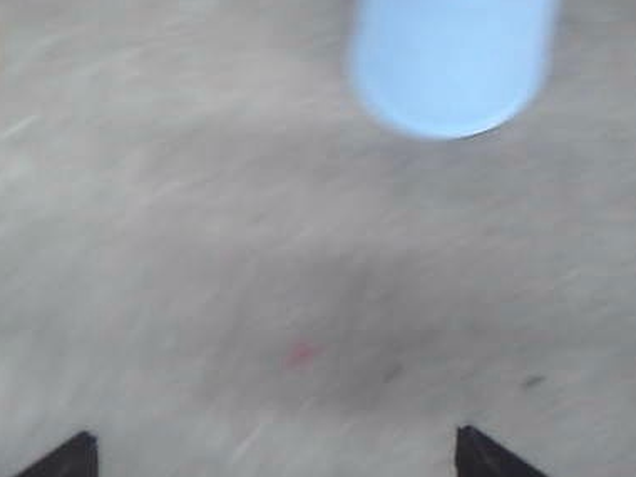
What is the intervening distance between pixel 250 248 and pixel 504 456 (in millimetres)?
217

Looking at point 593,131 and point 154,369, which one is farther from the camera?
point 593,131

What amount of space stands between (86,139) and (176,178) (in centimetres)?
4.8

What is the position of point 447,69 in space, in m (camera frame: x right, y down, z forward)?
(0.050, -0.065, 0.300)

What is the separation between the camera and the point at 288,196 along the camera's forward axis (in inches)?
12.98

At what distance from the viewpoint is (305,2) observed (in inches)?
14.40

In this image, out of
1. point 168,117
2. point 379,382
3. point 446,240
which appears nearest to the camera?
point 379,382

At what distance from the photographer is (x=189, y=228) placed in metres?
0.327

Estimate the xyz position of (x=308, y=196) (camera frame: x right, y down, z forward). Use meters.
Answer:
(-0.004, -0.018, 0.329)

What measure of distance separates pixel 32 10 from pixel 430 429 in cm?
27.4

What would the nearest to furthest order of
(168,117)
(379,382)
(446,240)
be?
1. (379,382)
2. (446,240)
3. (168,117)

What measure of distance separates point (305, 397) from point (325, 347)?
22 millimetres

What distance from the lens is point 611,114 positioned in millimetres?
335

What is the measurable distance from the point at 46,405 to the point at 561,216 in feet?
0.740

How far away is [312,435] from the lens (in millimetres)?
292

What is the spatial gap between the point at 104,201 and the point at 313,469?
5.84 inches

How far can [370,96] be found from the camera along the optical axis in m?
0.337

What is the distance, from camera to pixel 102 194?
1.099 ft

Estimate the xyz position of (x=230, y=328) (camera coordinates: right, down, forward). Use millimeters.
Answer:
(-36, 37, 309)

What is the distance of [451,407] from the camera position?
294 millimetres

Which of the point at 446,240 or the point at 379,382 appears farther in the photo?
the point at 446,240

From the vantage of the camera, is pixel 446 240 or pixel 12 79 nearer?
pixel 446 240

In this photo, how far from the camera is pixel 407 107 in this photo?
326 millimetres
